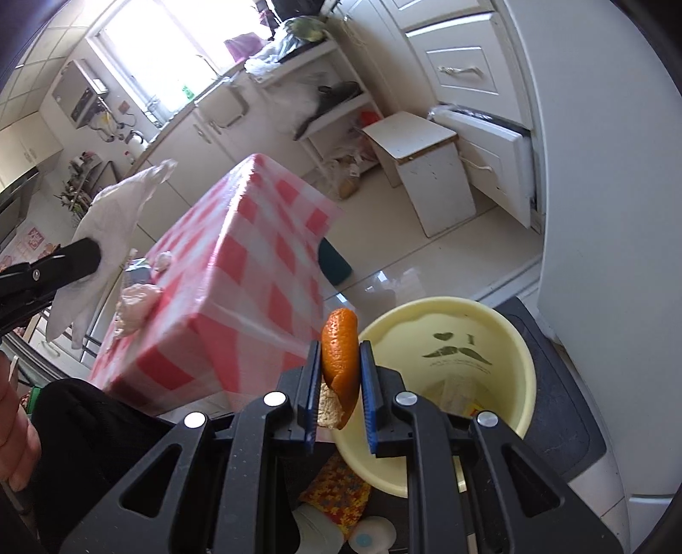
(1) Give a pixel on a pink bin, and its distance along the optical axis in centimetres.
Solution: no pink bin in this image
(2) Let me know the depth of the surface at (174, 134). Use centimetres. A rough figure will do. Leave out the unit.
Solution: 95
